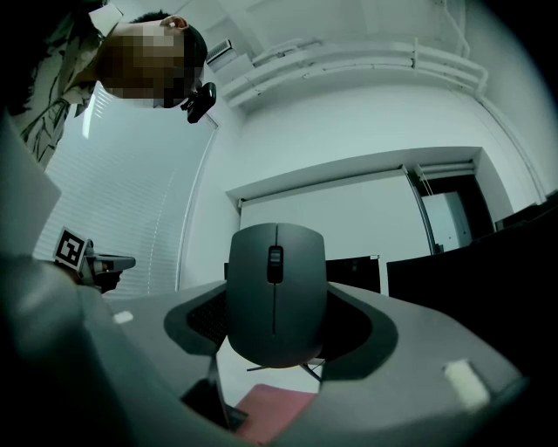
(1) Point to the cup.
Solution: not visible
